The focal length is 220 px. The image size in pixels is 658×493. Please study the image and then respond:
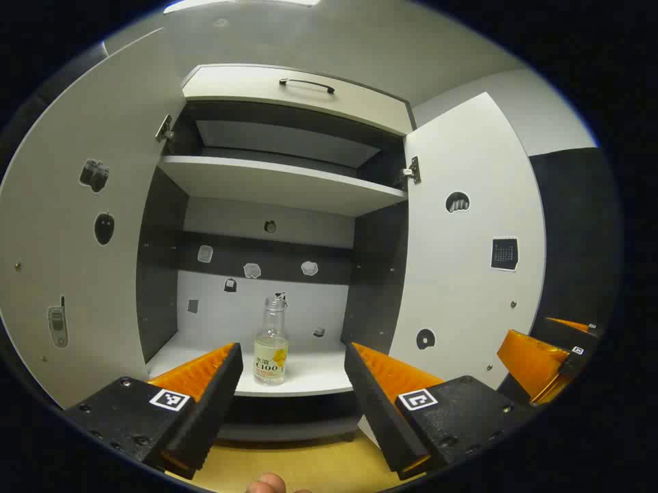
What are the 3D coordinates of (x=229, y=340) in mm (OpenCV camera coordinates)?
(-251, 284, 482)

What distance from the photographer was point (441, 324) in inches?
10.68

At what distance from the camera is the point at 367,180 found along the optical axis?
22.50 inches

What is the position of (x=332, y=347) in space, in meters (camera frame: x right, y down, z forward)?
(0.017, 0.309, 0.537)

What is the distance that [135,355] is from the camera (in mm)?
185

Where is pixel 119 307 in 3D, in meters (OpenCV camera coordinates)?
(-0.257, 0.088, 0.168)

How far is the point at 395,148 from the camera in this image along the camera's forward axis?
45.1 centimetres

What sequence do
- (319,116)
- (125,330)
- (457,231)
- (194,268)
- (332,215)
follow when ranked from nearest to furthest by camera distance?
1. (125,330)
2. (457,231)
3. (319,116)
4. (194,268)
5. (332,215)

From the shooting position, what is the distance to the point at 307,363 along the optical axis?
0.423 meters

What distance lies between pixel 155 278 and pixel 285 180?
0.334 m

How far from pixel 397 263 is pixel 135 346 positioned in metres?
0.489

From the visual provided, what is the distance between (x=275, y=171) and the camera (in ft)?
1.100

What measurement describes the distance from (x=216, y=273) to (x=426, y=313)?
47.8cm

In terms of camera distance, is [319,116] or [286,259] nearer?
[319,116]

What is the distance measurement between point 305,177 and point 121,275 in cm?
33.2

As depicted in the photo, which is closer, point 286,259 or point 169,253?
point 169,253

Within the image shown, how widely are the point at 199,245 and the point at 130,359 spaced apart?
0.374 meters

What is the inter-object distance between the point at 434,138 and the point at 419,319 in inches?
14.19

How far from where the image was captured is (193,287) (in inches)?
18.46

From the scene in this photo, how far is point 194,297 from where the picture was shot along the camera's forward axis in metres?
0.467

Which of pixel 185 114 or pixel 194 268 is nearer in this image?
pixel 185 114

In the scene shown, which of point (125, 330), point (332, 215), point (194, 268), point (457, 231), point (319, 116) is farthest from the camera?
point (332, 215)

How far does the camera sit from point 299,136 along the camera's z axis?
460 mm
